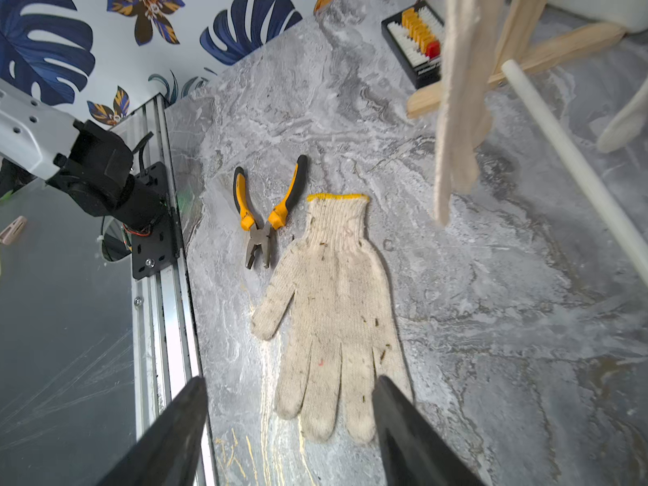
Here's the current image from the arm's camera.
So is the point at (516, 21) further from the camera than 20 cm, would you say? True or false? true
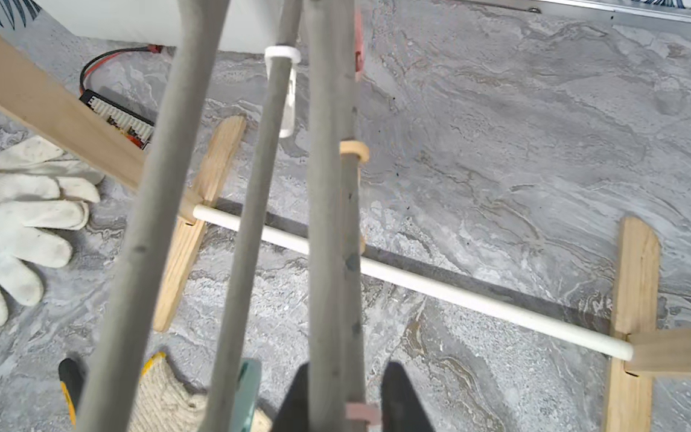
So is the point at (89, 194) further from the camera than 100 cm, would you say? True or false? false
